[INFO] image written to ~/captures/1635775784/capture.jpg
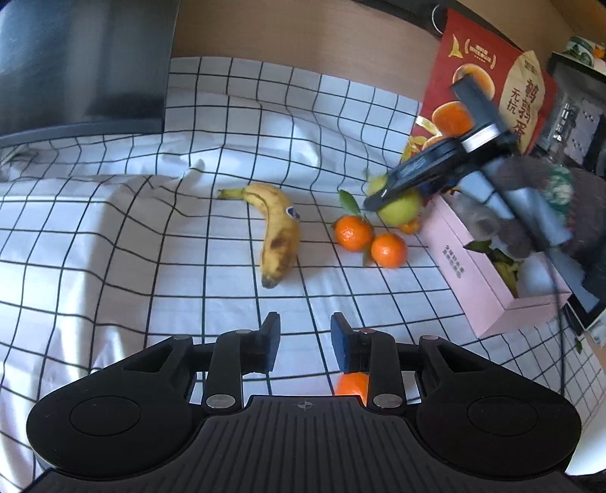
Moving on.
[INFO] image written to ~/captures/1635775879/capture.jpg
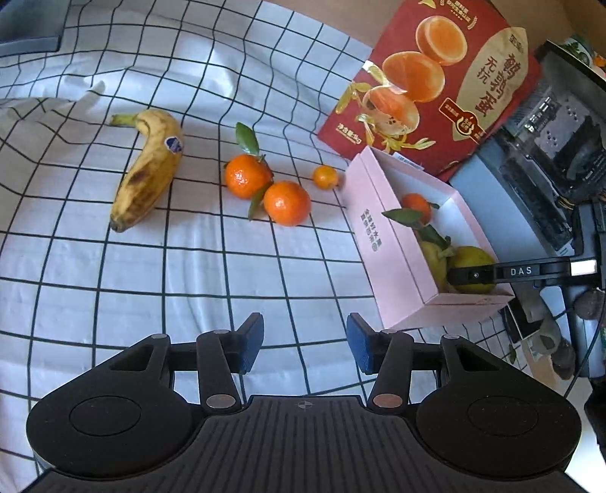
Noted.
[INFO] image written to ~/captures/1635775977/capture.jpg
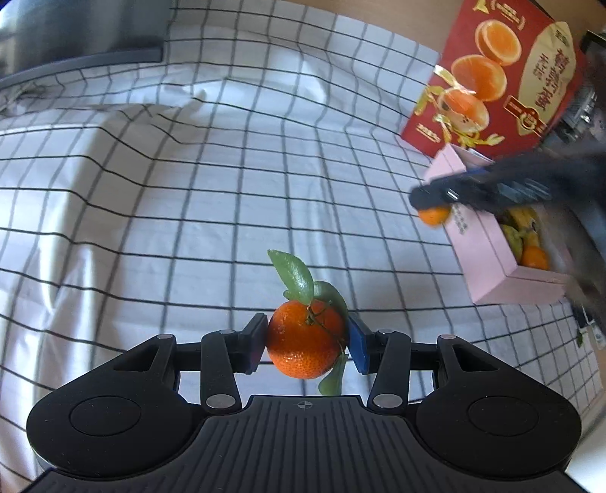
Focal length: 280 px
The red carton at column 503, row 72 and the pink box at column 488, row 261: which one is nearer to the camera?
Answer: the pink box
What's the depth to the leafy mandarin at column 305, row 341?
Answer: 11.8 cm
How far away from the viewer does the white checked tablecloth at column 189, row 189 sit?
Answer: 24.9 cm
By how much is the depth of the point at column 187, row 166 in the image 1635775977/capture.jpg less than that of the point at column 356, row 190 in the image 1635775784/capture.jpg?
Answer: 18.5 cm
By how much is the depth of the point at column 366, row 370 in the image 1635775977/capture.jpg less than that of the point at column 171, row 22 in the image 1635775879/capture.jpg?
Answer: 13.2 cm
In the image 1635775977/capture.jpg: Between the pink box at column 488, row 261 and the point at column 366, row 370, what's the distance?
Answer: 21.6 cm
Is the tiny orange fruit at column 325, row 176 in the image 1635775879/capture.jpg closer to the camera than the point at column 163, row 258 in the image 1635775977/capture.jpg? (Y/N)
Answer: N
